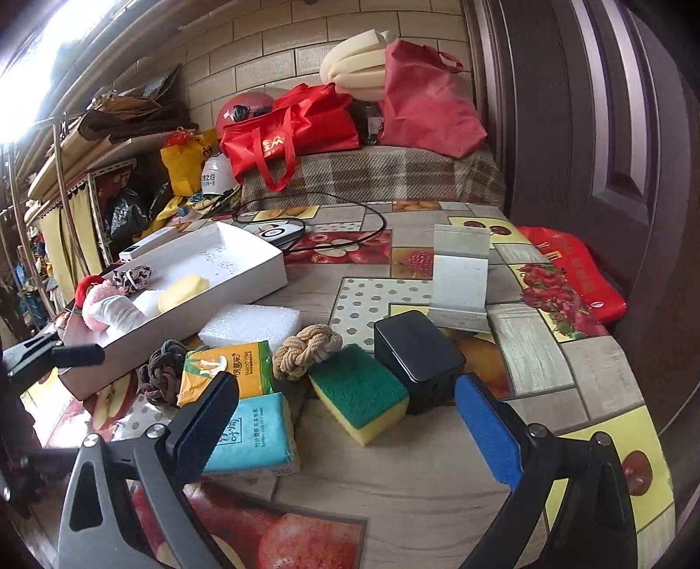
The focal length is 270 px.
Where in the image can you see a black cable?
(383, 226)

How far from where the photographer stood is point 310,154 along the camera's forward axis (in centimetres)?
64.1

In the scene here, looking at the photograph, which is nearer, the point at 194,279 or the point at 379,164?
the point at 194,279

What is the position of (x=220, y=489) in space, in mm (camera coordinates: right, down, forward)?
(-77, 117, 119)

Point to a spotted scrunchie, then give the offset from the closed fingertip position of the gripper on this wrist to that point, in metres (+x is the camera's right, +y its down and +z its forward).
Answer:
(131, 277), offset (-0.324, -0.066, 0.181)

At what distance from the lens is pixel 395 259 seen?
349mm

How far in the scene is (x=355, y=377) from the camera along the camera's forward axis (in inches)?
6.30

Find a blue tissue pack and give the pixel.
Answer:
(254, 433)

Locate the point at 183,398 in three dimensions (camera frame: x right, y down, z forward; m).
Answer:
(-0.111, 0.070, 0.150)

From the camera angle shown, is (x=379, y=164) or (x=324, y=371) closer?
(x=324, y=371)

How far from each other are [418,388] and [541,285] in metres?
0.226

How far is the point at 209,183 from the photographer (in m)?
0.806

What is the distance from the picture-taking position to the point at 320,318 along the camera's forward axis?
25.9 cm

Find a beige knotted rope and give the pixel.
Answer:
[306,350]

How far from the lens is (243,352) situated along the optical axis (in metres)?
0.185

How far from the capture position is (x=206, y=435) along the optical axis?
7.4cm

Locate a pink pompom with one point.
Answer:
(92,298)

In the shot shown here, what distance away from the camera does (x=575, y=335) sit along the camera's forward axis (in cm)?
17.9

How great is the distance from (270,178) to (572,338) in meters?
0.729

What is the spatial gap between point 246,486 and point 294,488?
3.0cm

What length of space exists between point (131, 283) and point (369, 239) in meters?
0.378

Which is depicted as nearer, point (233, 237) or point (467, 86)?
point (233, 237)

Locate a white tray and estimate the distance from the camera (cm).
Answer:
[245,286], 27.1 cm
